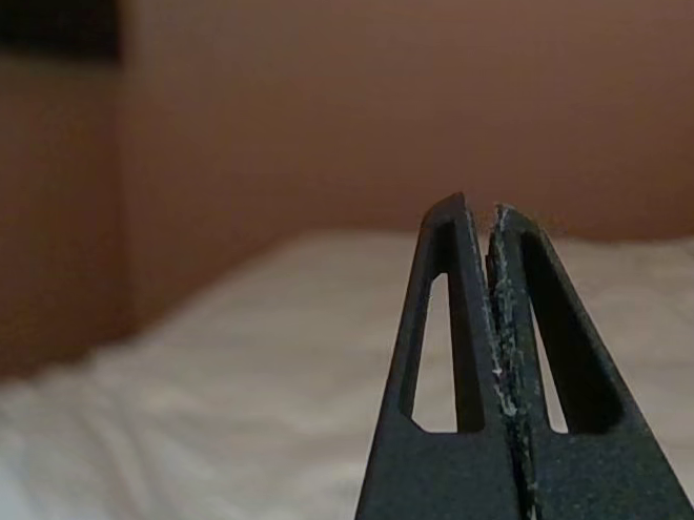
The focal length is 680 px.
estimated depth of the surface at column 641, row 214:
247.1 centimetres
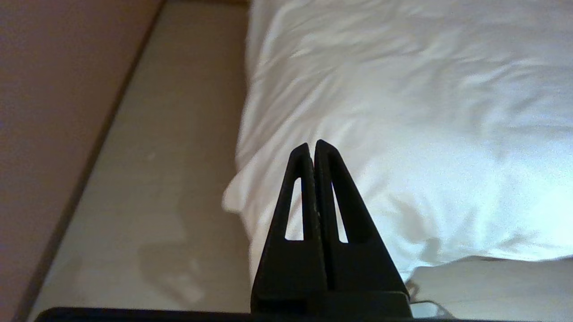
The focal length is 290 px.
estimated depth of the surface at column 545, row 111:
66.0 centimetres
